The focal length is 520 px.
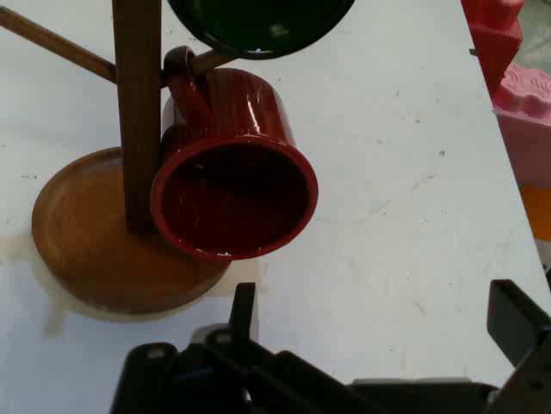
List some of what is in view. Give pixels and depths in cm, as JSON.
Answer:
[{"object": "red mug", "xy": [233, 168], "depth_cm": 39.4}, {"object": "wooden post", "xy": [139, 103], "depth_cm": 29.3}]

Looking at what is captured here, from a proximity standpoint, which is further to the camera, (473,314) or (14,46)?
(14,46)

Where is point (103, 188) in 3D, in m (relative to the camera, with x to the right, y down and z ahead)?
(-0.135, -0.014, 0.410)

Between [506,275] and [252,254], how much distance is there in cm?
21.8

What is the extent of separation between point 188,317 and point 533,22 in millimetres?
2243

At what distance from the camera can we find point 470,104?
0.582 m

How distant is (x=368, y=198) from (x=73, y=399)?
27.7cm

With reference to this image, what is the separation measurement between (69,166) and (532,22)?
220.6 cm

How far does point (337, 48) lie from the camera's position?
619mm

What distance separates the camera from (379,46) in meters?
0.637

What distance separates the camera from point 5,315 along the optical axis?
0.335 meters

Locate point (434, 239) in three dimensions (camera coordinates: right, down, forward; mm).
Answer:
(132, 27, 438)

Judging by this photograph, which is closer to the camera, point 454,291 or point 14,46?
point 454,291

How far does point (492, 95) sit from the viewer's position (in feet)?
3.287

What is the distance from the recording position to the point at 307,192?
0.316 m

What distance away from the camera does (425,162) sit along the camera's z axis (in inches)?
19.79

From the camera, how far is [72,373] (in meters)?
0.314

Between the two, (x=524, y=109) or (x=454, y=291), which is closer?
(x=454, y=291)
